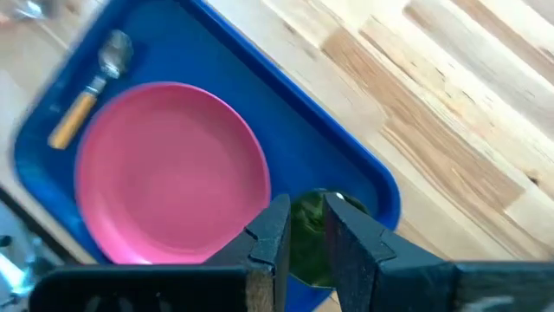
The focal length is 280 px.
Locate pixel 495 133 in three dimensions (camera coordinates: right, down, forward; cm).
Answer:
(24.5, -2.6, 31.9)

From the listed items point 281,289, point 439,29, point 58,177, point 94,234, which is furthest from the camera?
point 58,177

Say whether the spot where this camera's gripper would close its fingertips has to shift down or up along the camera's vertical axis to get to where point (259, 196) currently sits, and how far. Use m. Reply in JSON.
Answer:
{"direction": "down", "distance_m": 0.029}

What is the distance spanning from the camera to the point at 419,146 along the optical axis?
0.333 metres

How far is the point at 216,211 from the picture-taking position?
0.367 meters

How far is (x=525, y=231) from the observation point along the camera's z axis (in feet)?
1.060

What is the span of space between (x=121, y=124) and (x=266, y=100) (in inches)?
7.39

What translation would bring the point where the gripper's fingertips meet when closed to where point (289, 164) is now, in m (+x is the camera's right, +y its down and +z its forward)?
(-0.001, -0.009, 0.247)

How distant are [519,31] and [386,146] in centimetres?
18.8

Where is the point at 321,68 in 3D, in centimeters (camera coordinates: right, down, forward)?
(4.8, -10.7, 34.2)

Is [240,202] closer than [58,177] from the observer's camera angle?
Yes

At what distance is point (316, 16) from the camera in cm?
33.8

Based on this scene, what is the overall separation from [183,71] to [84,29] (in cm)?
15.9

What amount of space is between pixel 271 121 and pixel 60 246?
371mm

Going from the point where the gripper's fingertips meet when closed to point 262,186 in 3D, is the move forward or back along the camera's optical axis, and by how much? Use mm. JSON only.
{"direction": "forward", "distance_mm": 224}

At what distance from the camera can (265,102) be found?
354 millimetres

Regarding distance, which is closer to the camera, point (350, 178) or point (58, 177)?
point (350, 178)

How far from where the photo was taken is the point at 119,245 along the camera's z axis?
14.53 inches

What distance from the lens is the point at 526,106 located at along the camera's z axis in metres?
0.312

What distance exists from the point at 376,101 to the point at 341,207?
0.275 metres

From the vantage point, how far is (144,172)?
0.374 meters

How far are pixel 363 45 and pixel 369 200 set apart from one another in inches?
7.35

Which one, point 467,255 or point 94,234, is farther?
point 94,234

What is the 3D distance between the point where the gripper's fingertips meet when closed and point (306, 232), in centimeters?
23.5

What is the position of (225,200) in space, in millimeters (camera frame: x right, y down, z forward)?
(-74, 57, 364)

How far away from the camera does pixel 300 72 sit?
346 millimetres

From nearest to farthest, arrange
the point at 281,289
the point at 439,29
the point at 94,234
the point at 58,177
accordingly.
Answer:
the point at 281,289 < the point at 439,29 < the point at 94,234 < the point at 58,177
